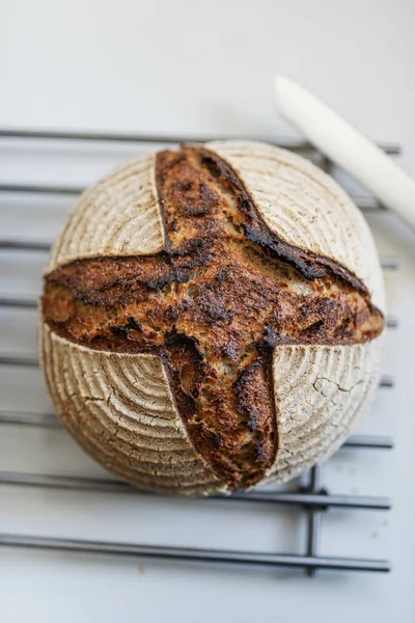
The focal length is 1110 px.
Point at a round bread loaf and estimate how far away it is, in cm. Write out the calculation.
Pixel: (212, 319)
Edge pixels: (125, 478), (299, 157)
Apparent size = √((299 - 125)² + (478 - 157)²) = 365 px
Actual size ≈ 22.0 cm
Distance from the camera = focal length × actual size / apparent size = 1110 × 22.0 / 365 = 66.9 cm
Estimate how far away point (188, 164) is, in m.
0.700
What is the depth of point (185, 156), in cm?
70.9
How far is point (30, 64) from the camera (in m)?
0.833
